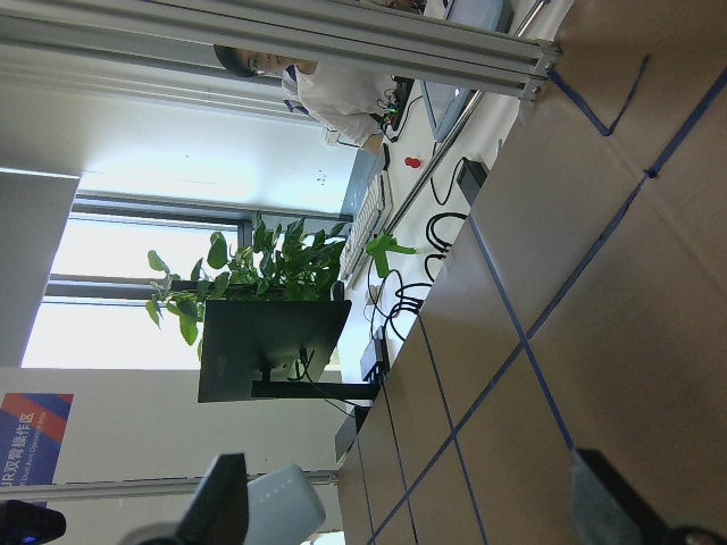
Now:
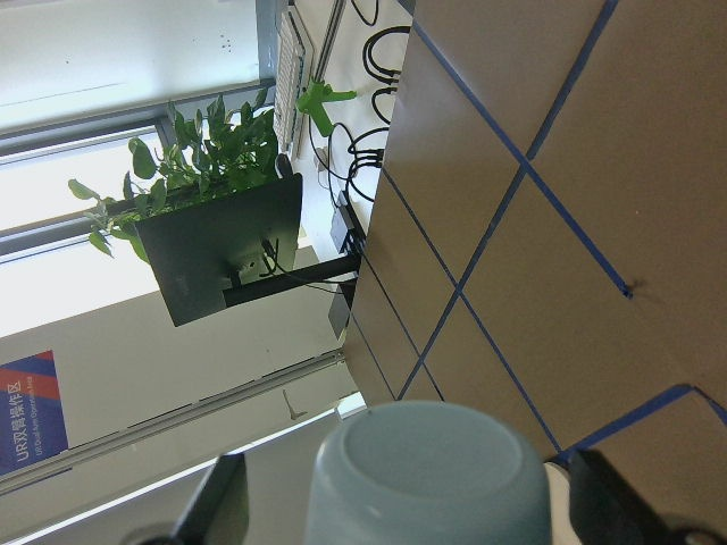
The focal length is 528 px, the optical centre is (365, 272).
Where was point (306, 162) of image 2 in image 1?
[358, 294]
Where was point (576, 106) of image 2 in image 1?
[565, 307]
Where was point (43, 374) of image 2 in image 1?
[57, 414]
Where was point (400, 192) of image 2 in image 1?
[427, 338]
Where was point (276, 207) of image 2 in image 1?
[322, 322]
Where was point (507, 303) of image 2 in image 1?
[489, 454]
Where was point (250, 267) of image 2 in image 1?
[282, 368]
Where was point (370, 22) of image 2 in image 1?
[441, 202]
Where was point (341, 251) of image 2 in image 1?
[365, 379]
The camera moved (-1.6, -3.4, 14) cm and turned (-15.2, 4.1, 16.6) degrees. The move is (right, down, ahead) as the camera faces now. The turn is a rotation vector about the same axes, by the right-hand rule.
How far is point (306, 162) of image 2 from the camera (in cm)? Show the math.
In image 1: (358, 294)
Lens distortion: small
Corrected for the turn = (358, 294) rotated by (15.2, -4.1, -16.6) degrees = (306, 160)
Disparity in y = 160 − 162 = -2 px, too small to triangulate
Estimated depth ≈ 141.7 cm
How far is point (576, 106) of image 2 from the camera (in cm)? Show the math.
In image 1: (565, 307)
Lens distortion: small
Corrected for the turn = (565, 307) rotated by (15.2, -4.1, -16.6) degrees = (510, 114)
Disparity in x = 510 − 576 = -66 px
Pixels from centre = 510 − 365 = 145 px
Depth = (focal length × move right − pixels from centre × move ahead) ÷ disparity = (528 × (-1.6) − 145 × 14) ÷ (-66) = (-844.8 − 2030) ÷ (-66) = -2874.8 ÷ (-66) = 43.6 cm
